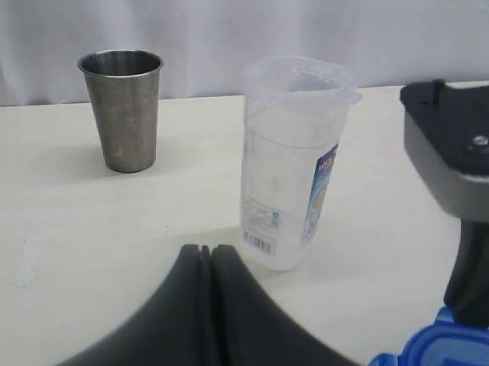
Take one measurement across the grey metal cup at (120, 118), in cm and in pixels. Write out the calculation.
Real size ~ 14.1 cm
Edges: (120, 50), (120, 171)
Size in the image = 171 - 50 = 121 px
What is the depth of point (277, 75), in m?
0.316
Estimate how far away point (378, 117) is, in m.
0.661
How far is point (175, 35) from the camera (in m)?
0.635
